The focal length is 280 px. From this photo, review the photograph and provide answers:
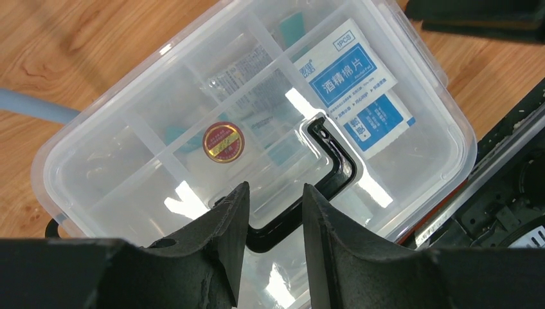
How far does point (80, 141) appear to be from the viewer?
0.15m

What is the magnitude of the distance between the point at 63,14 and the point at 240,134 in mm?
231

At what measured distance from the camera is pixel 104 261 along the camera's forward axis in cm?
3.2

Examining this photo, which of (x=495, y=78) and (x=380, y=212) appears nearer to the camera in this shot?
(x=380, y=212)

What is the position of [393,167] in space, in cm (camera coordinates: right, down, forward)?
(7.4, 0.7, 17.7)

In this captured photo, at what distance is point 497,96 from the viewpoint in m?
0.31

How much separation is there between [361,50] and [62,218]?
200 millimetres

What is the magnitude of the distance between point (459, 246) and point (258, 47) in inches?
12.52

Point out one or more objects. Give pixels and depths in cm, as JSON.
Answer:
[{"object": "divided tray", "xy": [193, 71], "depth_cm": 15.3}, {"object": "flat black handle", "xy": [336, 161], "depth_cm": 16.3}]

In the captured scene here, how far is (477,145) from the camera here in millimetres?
328

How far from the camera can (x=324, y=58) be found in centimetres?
16.7

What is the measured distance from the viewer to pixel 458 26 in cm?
18.0

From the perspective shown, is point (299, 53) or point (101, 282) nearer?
point (101, 282)

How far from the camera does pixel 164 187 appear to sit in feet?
0.53

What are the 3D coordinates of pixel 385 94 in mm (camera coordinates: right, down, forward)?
(68, -39, 174)

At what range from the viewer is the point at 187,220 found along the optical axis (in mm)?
166

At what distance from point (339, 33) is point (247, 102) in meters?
0.07
